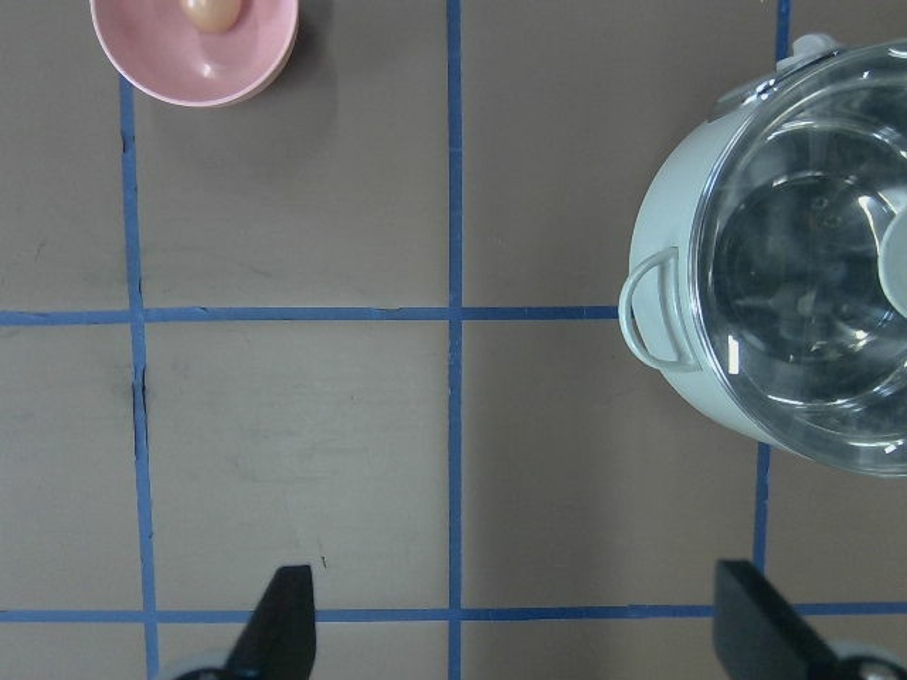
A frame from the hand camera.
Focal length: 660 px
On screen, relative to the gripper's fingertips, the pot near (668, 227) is higher.
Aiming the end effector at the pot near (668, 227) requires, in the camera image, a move up.
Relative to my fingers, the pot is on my right.
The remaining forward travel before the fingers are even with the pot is 254 millimeters.
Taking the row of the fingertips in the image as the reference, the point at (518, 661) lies below it.
